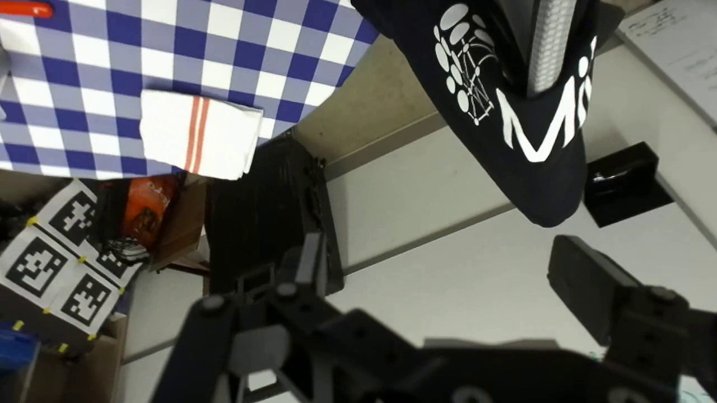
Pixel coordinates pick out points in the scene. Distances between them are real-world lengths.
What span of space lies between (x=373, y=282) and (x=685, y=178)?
38.00 inches

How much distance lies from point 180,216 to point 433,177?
1002 mm

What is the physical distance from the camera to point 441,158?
1.526 m

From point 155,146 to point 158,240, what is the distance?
106.3cm

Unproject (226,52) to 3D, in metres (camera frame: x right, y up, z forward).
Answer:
(-0.189, 0.214, 0.588)

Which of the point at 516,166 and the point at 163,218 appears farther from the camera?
the point at 163,218

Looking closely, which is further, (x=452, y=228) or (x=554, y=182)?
(x=452, y=228)

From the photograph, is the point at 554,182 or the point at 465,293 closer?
the point at 554,182

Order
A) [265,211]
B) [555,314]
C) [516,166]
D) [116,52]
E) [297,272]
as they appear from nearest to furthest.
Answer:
1. [297,272]
2. [516,166]
3. [116,52]
4. [555,314]
5. [265,211]

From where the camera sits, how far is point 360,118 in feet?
5.266

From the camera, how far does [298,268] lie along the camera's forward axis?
130 mm

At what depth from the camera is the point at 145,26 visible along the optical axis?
21.45 inches

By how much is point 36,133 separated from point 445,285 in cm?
108.2

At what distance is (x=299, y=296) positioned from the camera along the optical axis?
0.113m

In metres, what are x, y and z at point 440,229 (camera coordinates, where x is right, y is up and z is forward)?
(0.280, -0.093, 1.398)

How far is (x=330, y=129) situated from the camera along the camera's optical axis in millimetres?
1633

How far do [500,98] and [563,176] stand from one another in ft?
0.318

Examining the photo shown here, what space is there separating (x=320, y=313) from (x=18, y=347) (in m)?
1.930

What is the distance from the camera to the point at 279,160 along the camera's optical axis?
153.2 cm

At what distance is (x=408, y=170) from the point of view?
5.177 feet

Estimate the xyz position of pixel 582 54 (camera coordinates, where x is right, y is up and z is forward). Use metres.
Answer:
(0.141, 0.093, 0.258)

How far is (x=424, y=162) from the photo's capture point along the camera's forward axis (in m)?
1.555

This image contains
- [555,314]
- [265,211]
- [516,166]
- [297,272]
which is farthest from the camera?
[265,211]
